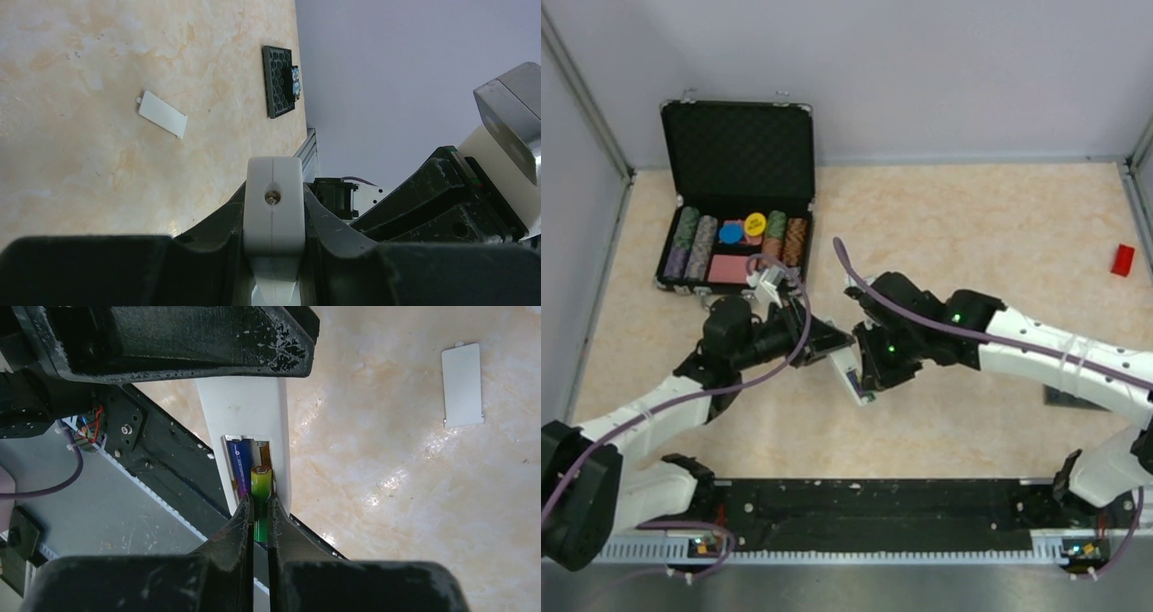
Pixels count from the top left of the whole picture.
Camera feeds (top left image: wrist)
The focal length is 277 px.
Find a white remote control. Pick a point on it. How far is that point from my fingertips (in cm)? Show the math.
Where the fingertips would meet: at (275, 188), depth ~ 14.9 cm
White remote control: at (163, 115), depth ~ 27.0 cm
Ahead = object depth - fingertip depth = 27.0 - 14.9 = 12.1 cm
Right of the fingertips ~ -11.0 cm
Down from the fingertips ~ -5.7 cm
Distance = sqrt(ahead**2 + right**2 + down**2) = sqrt(12.1**2 + (-11.0)**2 + (-5.7)**2) = 17.3 cm
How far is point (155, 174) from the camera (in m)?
0.27
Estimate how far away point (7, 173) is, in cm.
16.0
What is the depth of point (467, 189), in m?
0.15
